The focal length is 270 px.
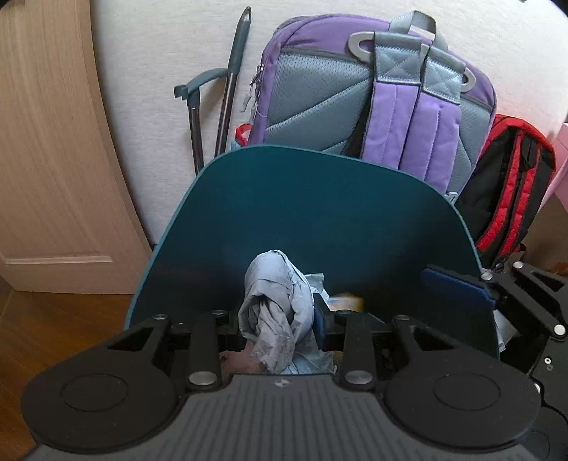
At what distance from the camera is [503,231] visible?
41.5 centimetres

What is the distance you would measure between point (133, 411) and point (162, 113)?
0.54 metres

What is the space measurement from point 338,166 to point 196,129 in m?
0.27

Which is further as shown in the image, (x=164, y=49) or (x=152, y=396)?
(x=164, y=49)

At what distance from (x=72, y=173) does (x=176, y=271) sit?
473mm

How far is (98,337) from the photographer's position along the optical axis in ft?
2.24

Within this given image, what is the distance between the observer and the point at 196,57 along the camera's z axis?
36.8 cm

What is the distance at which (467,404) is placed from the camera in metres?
0.04

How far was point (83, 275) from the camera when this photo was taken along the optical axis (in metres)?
0.69

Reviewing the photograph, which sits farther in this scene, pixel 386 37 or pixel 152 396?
pixel 386 37

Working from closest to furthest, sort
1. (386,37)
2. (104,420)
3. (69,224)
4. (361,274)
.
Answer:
(104,420) < (386,37) < (361,274) < (69,224)

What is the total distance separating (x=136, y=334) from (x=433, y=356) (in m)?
0.10

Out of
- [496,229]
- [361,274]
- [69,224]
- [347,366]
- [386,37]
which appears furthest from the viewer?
[69,224]

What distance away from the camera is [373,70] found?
0.21m

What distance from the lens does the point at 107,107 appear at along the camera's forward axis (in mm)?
430

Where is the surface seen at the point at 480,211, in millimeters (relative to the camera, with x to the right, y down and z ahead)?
(388, -44, 408)

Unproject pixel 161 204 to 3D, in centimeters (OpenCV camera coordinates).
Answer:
(-31.3, -7.7, 64.5)

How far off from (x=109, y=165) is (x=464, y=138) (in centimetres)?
59.3

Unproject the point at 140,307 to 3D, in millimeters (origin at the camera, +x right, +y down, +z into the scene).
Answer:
(-76, 40, 125)

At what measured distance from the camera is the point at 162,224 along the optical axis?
70.3 cm

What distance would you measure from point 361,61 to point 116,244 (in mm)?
683

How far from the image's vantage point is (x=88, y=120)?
35.0 cm

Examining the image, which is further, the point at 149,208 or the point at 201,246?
the point at 149,208
